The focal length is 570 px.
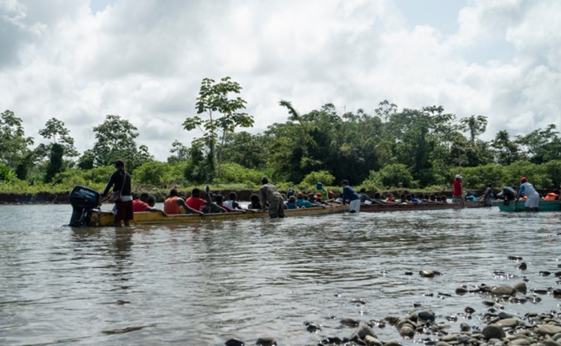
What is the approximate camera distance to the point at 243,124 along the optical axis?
50302 millimetres

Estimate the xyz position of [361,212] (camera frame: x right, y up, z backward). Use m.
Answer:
(3.88, -1.91, -27.20)

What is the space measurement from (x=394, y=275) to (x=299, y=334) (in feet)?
10.3

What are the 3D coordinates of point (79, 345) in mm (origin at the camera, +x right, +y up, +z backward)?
(-1611, -1381, -4536)

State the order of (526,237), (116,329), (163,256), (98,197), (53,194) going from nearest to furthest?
(116,329), (163,256), (526,237), (98,197), (53,194)

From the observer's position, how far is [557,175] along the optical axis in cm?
5335

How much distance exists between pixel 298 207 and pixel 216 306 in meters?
18.2

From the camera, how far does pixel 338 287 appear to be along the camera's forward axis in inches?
273

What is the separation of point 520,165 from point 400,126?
17.4 metres

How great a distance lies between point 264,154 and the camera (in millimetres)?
66120

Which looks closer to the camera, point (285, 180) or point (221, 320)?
point (221, 320)

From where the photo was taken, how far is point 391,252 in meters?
10.4

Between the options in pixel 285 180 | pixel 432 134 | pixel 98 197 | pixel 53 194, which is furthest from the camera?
pixel 432 134

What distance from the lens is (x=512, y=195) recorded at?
1022 inches

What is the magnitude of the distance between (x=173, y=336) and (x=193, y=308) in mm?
1000

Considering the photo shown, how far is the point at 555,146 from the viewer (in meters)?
63.1

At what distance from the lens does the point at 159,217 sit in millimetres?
16997

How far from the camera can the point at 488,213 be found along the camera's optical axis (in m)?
25.0

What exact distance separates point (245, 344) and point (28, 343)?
69.3 inches

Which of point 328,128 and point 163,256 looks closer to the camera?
point 163,256

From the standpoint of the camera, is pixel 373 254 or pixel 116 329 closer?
pixel 116 329

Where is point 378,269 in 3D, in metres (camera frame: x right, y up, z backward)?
(1.44, -1.41, -8.32)

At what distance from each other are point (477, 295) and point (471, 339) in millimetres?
2026
